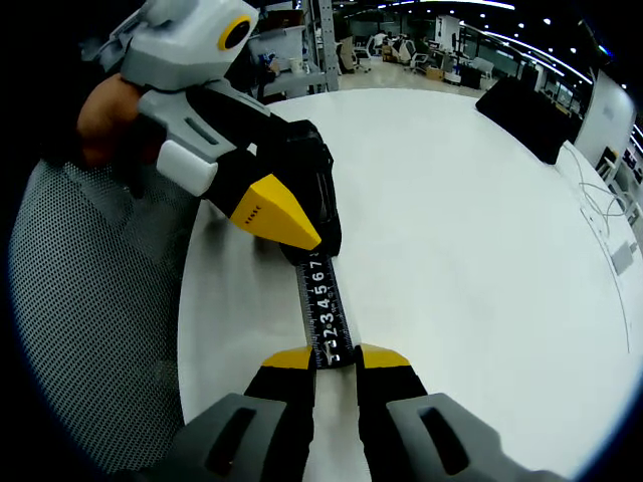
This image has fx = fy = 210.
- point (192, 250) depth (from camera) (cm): 18.0
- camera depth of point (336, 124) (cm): 28.6
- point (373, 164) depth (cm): 22.0
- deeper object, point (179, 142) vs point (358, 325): point (358, 325)
